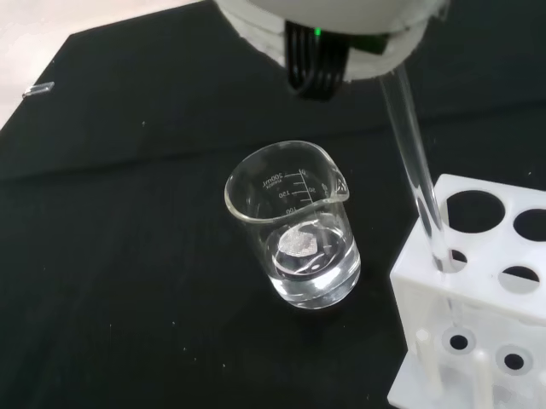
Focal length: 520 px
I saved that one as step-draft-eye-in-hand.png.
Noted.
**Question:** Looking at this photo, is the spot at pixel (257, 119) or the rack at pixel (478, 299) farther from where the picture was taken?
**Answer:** spot at pixel (257, 119)

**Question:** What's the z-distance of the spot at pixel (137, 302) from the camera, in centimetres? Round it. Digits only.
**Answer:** 41

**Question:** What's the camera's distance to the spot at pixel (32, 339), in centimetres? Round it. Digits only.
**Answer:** 41

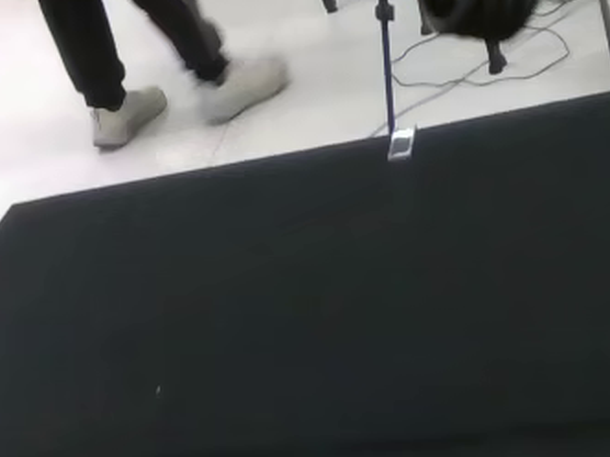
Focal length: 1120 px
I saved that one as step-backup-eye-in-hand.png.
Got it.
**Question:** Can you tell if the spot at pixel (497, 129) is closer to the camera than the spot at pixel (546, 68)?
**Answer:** Yes

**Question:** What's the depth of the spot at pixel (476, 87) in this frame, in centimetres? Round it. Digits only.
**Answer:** 258

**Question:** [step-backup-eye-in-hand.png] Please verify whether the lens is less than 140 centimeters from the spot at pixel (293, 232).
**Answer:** Yes

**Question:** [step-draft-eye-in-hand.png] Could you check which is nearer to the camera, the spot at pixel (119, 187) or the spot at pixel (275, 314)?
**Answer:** spot at pixel (275, 314)

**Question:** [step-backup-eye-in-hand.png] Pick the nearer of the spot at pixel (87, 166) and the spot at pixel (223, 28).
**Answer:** spot at pixel (87, 166)

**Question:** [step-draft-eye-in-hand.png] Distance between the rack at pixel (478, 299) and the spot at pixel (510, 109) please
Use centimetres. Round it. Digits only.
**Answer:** 25

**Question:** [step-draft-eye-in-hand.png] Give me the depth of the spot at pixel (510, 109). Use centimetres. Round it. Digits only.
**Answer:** 43

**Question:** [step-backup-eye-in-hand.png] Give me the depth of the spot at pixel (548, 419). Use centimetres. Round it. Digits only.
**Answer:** 56

